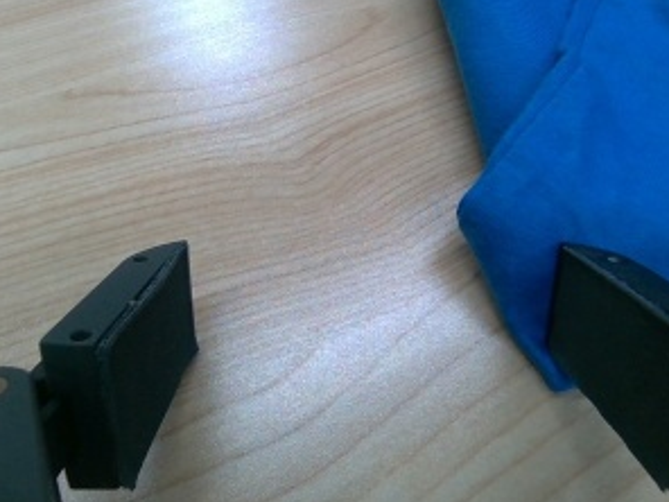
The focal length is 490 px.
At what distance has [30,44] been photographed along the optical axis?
0.14 meters

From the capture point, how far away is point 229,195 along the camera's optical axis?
121 mm

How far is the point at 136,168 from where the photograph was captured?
12.4 centimetres

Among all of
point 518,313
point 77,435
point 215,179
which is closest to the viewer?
point 77,435

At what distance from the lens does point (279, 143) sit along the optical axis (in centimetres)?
13.0

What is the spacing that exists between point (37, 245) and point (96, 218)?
0.01 m

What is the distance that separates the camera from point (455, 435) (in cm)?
9.6

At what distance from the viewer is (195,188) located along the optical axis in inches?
4.79

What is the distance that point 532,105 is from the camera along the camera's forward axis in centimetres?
9.9

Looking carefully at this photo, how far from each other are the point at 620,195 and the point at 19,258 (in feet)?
0.43

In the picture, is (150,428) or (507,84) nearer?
(150,428)

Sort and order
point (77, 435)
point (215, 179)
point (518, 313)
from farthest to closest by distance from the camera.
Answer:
1. point (215, 179)
2. point (518, 313)
3. point (77, 435)

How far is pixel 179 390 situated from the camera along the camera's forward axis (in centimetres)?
9.8

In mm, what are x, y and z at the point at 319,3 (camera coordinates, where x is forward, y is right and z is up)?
(160, -5, 81)

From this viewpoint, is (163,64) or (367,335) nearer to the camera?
(367,335)

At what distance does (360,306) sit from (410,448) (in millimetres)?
31

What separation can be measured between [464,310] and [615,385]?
0.04m

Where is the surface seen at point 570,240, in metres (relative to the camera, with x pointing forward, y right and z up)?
(0.091, 0.043, 0.002)

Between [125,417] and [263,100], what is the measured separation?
9.7cm

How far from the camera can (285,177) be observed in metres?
0.12

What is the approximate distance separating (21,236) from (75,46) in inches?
2.63

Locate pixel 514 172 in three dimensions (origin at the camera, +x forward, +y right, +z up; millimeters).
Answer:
(92, 34, 15)
